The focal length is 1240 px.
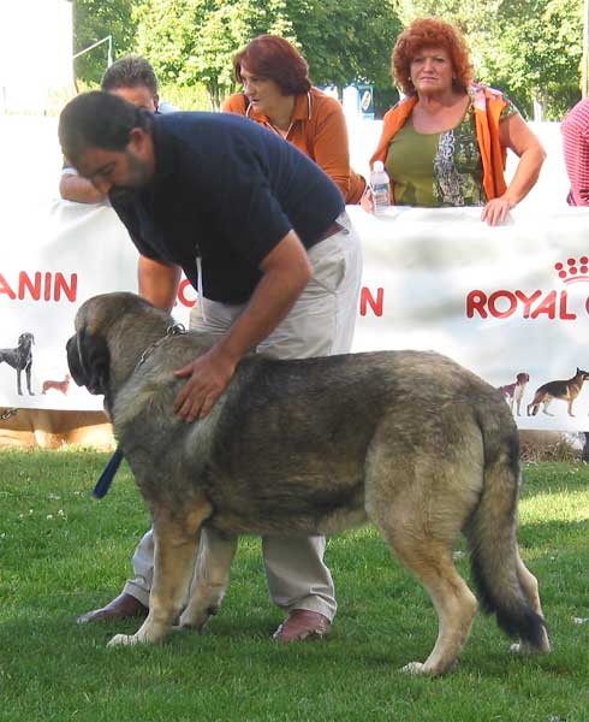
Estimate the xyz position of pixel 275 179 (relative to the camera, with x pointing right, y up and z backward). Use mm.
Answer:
(-66, 638, -4387)

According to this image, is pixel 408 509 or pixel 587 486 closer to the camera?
pixel 408 509

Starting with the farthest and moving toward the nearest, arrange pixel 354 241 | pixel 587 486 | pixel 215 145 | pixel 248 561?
pixel 587 486
pixel 248 561
pixel 354 241
pixel 215 145

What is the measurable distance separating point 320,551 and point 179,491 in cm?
85

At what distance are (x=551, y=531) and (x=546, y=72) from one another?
4129 cm

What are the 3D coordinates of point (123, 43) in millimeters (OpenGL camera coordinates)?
(-7913, 14632, -57438)

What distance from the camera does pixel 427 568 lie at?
4254mm

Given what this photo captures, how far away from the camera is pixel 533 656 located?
14.7 feet

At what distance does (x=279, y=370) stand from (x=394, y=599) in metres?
1.47

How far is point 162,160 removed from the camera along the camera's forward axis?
410 cm

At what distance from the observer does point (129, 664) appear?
4.43 metres

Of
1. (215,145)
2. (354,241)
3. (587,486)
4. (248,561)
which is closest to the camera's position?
(215,145)

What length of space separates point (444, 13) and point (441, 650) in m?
56.0

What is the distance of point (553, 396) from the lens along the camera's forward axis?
814 cm

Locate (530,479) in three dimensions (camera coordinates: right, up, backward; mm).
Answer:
(1512, -758, -7961)

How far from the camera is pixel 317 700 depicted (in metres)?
4.07

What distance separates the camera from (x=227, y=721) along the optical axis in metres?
3.88

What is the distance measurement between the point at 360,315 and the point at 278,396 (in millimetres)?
3902

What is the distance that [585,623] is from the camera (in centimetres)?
501

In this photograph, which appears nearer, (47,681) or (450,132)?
(47,681)

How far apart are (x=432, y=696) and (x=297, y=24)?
42.0 m

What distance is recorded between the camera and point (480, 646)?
471 centimetres
